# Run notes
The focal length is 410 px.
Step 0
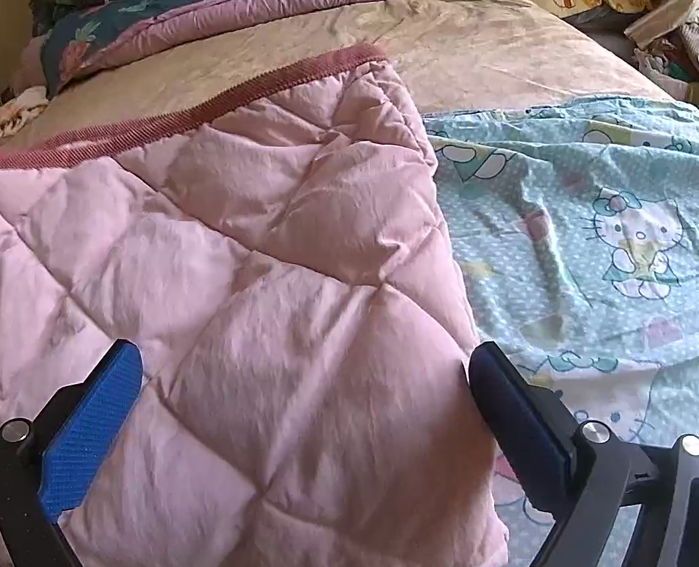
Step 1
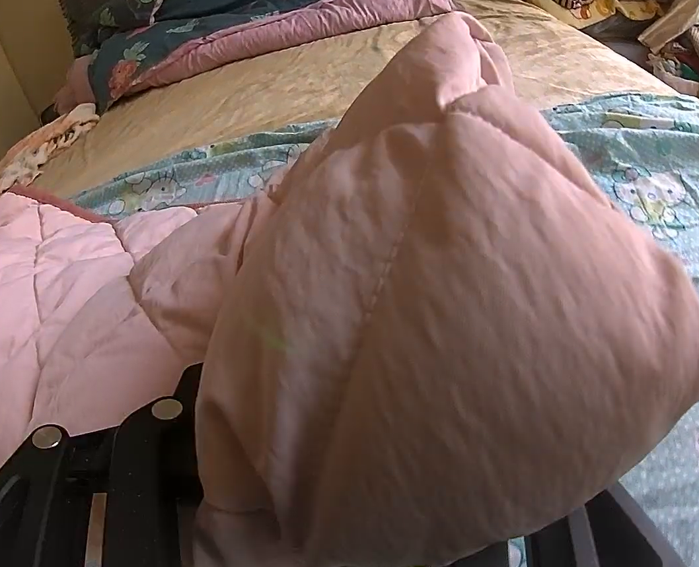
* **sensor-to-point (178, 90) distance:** 98cm
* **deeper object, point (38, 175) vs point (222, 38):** point (222, 38)
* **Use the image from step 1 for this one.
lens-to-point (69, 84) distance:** 120cm
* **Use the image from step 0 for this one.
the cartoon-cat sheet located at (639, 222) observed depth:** 26cm
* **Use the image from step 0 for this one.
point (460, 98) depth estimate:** 44cm
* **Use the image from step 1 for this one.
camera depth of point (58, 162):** 84cm
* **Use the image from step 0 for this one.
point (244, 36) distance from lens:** 80cm
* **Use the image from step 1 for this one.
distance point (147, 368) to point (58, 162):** 107cm
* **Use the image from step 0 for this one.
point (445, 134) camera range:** 35cm
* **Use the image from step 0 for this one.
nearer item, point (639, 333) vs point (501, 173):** point (639, 333)
